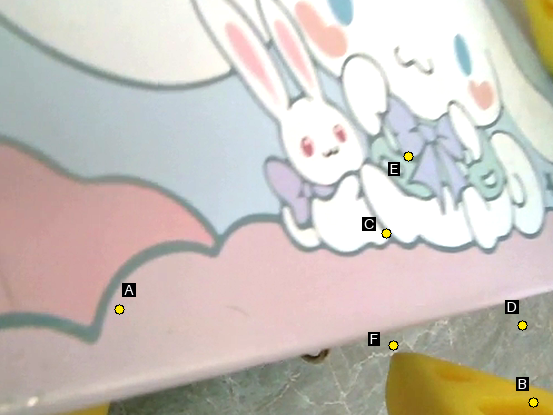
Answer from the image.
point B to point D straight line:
19.3 cm
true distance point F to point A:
15.1 cm
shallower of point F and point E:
Point E
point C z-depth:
5.8 cm
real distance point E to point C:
1.3 cm
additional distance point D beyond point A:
20.4 cm
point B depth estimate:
7.3 cm
